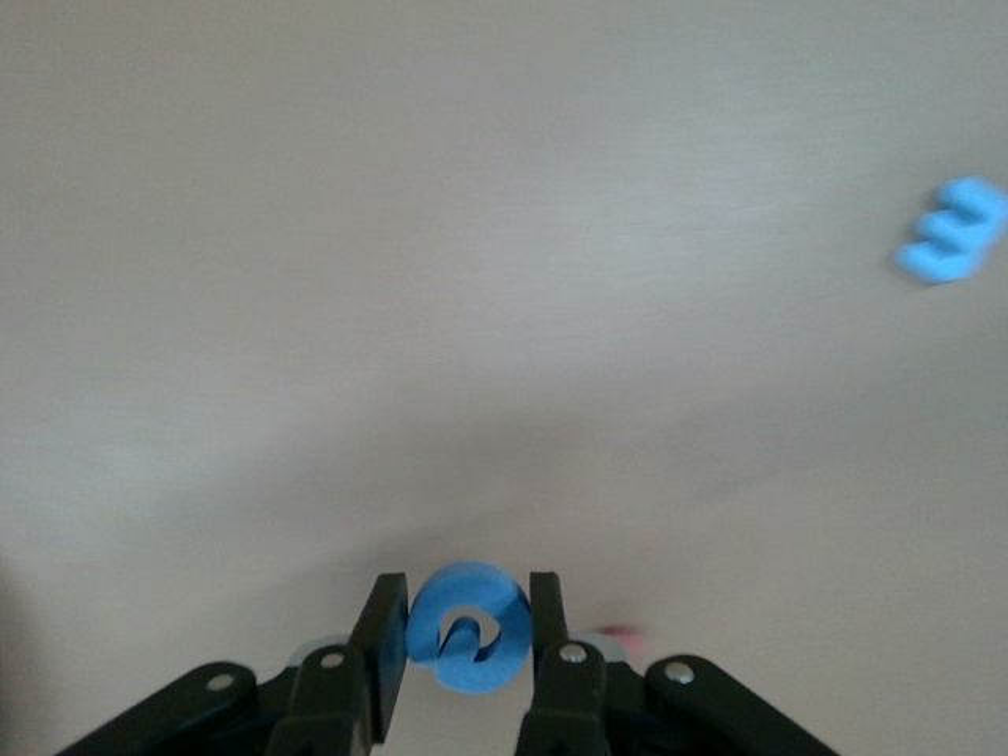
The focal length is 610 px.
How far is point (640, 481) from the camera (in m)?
0.249
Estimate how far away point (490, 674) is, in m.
0.146
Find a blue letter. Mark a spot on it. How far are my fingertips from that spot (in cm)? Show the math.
Where the fingertips would meet: at (467, 602), depth ≈ 16.4 cm
Blue letter: at (468, 630), depth ≈ 14.6 cm
Ahead = object depth - fingertip depth = 14.6 - 16.4 = -1.8 cm
Right of the fingertips ≈ 0.1 cm
Down from the fingertips ≈ 0.0 cm
Distance = sqrt(ahead^2 + right^2 + down^2) = sqrt((-1.8)^2 + 0.1^2 + 0.0^2) = 1.8 cm
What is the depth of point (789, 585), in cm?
24.8
